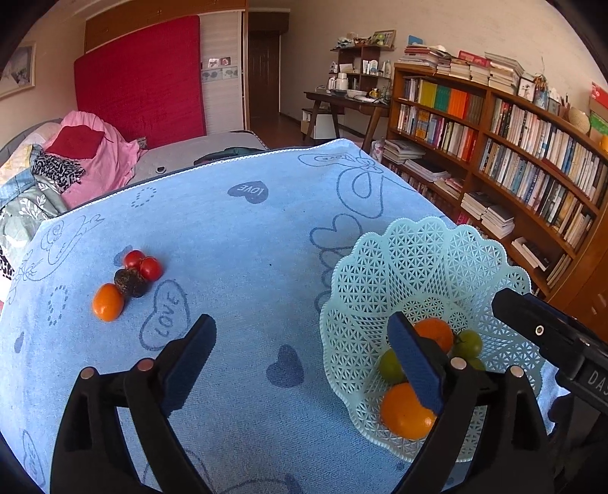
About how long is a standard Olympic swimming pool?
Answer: A standard Olympic swimming pool is 50 metres long.
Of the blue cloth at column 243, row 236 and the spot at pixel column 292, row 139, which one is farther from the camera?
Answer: The spot at pixel column 292, row 139
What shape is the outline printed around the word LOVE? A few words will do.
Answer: A heart shape
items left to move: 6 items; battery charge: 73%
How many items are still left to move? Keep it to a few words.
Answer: 6 items
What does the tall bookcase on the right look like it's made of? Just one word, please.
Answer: Wood
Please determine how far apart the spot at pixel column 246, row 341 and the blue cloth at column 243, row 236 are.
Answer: 0.14 m
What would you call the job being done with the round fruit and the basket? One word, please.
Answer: Collecting
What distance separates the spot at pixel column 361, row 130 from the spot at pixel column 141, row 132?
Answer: 2.64 m
